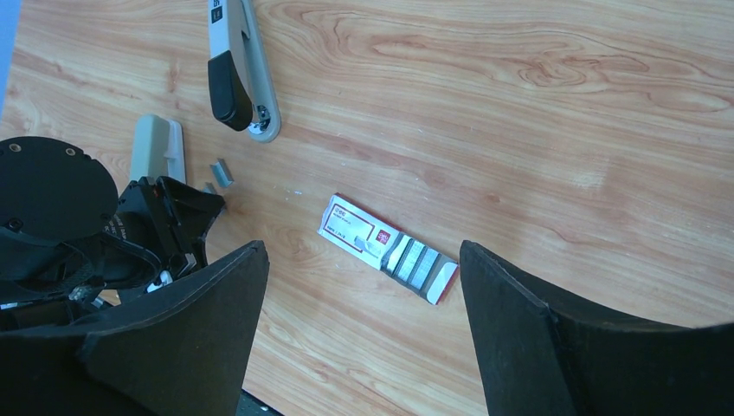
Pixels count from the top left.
What is the Euclidean distance between the spot at x=523, y=278 and the spot at x=632, y=255 (centimeters)? Roughly is fine. Reply in plain English. Taking depth into account, the spot at x=523, y=278 and the spot at x=632, y=255 are 21 cm apart.
Hey, which is nearer the camera, the spot at x=292, y=299 or the spot at x=716, y=343? Reply in plain English. Looking at the spot at x=292, y=299 and the spot at x=716, y=343, the camera sits closer to the spot at x=716, y=343.
Which of the spot at x=66, y=147 or the spot at x=523, y=278 is the shorter distance from the camera? Reply in plain English. Comparing the spot at x=66, y=147 with the spot at x=523, y=278, the nearer to the camera is the spot at x=523, y=278.
Find the depth of the spot at x=632, y=255. Answer in centimeters. Roughly is fine. Reply in plain English. The photo places the spot at x=632, y=255 at a depth of 26 cm.
What's the distance between the spot at x=115, y=273 and the spot at x=663, y=192 (centimeters)? Roughly is fine. Reply in plain English. The real-world distance between the spot at x=115, y=273 and the spot at x=663, y=192 is approximately 38 cm.
distance from camera to the spot at x=663, y=192 (centimeters)? Roughly is fine. Reply in plain English. The z-distance from the camera to the spot at x=663, y=192 is 25 cm.
